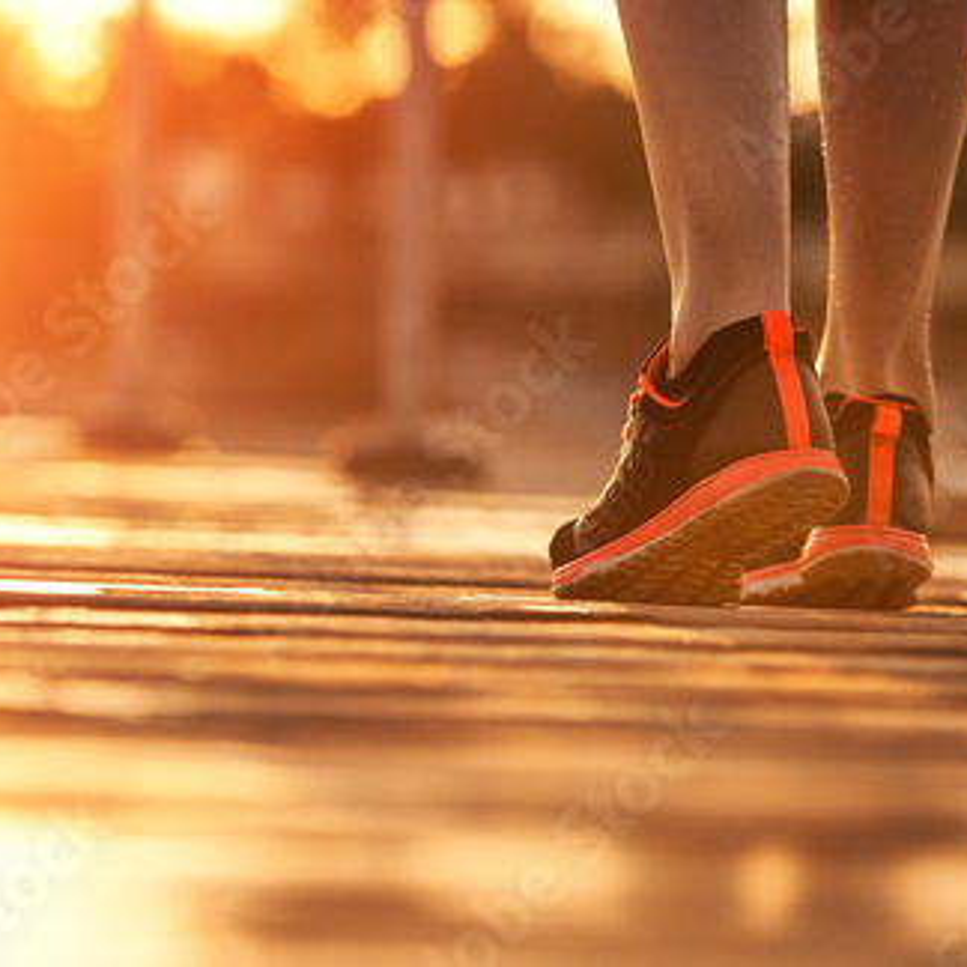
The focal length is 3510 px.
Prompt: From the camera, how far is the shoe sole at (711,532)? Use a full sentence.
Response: The depth at the shoe sole at (711,532) is 185 cm.

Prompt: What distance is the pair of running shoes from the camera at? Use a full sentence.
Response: From where the picture was taken, the pair of running shoes is about 182 cm away.

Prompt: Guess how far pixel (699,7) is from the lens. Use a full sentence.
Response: The range from the camera to pixel (699,7) is 183 cm.

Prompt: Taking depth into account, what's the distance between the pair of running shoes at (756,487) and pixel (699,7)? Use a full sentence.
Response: From the pair of running shoes at (756,487) to pixel (699,7) it is 25 cm.

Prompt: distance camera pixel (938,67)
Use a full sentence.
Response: From the lens, pixel (938,67) is about 198 cm away.

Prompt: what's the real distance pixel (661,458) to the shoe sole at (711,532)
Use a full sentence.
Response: Going straight from pixel (661,458) to the shoe sole at (711,532) covers 6 cm.

